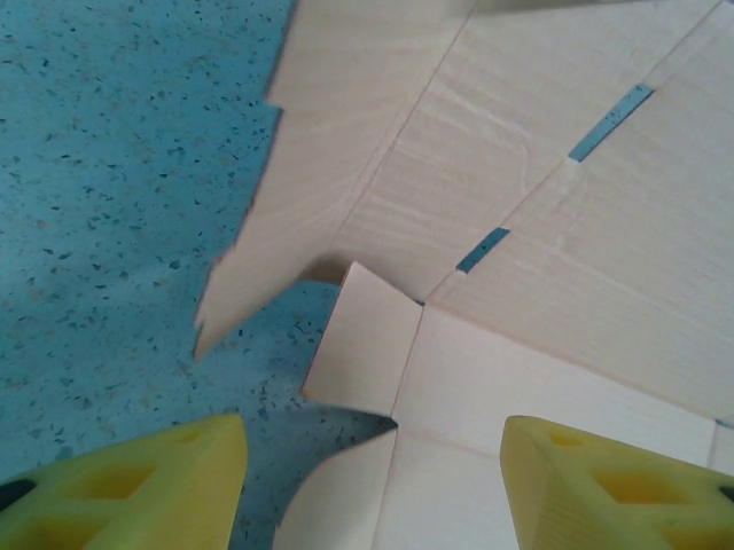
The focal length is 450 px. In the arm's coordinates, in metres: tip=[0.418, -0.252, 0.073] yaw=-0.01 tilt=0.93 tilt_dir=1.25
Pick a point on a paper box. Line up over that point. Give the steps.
Paper box: at (539, 206)
Going straight down, the gripper lands at: (304, 445)
Gap right in the image: about 0.040 m
Gap up in the image: about 0.057 m
Image right, in the arm's axes = (cos(yaw), sin(yaw)) = (cos(-0.01), sin(-0.01)) = (1.000, -0.010)
Image up, in the arm's axes = (-sin(yaw), cos(yaw)) = (0.010, 1.000)
Move = gap right * image right + gap up * image up = 0.040 * (1.000, -0.010) + 0.057 * (0.010, 1.000) = (0.041, 0.057) m
Target = tip + move = (0.418, -0.252) + (0.041, 0.057) = (0.459, -0.195) m
Length of the move = sqrt(0.041^2 + 0.057^2) = 0.070 m
Already lined up (within 0.02 m)? 0.070 >= 0.02, so no
